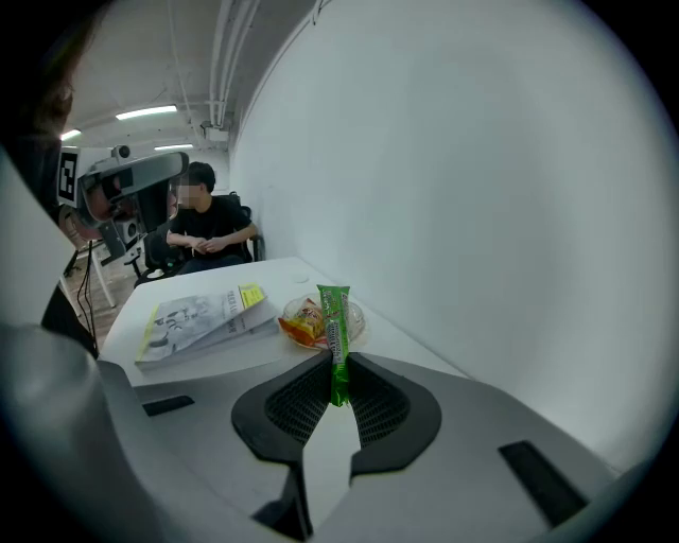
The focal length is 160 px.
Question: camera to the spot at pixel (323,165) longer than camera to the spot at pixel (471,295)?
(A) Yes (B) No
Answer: A

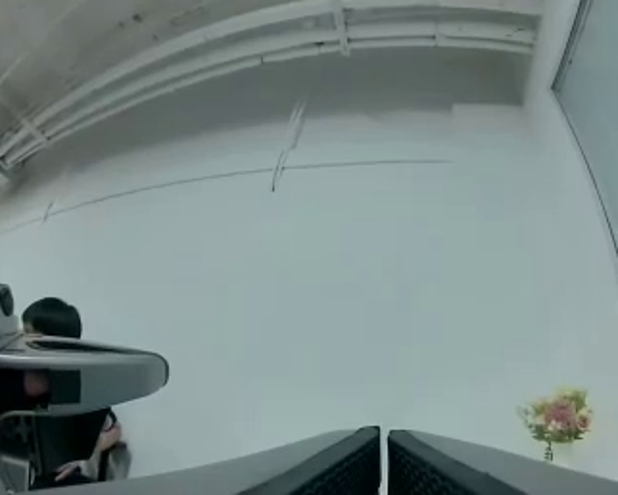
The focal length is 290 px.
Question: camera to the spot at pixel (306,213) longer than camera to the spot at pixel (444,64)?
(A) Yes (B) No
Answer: B

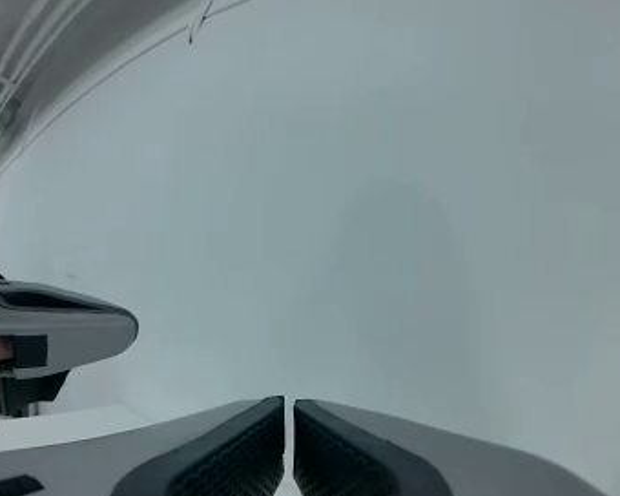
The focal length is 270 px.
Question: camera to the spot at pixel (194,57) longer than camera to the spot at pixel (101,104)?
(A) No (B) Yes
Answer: A

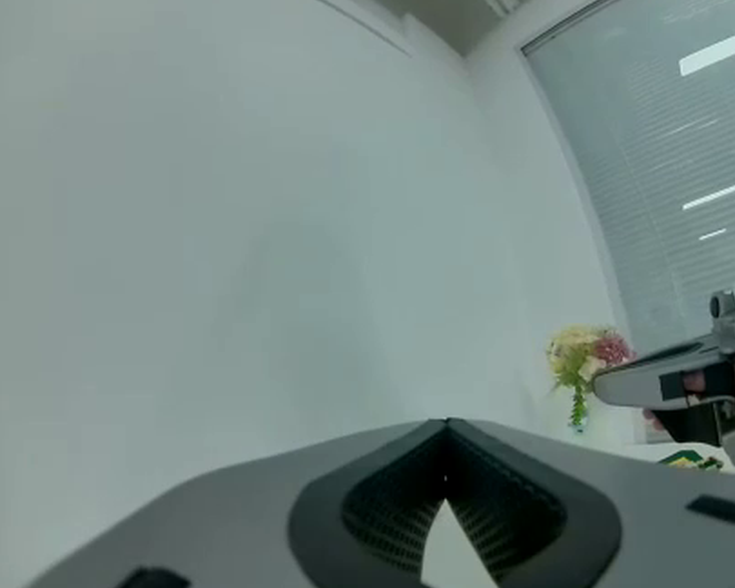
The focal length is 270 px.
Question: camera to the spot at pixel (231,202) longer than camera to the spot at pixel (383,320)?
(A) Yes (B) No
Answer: B

